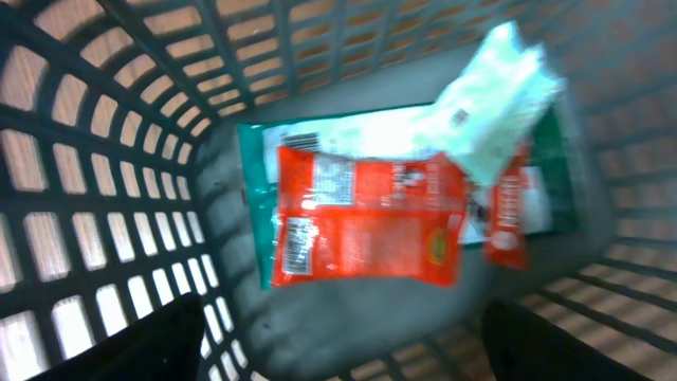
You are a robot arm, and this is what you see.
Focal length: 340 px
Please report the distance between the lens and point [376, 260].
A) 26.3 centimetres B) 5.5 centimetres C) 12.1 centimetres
A
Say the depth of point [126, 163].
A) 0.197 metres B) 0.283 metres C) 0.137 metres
A
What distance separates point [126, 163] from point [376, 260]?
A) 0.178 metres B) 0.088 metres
A
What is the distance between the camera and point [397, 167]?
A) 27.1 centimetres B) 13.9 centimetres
A
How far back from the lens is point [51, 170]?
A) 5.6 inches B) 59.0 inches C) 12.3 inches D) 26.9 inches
A
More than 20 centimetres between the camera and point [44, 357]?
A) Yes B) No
B
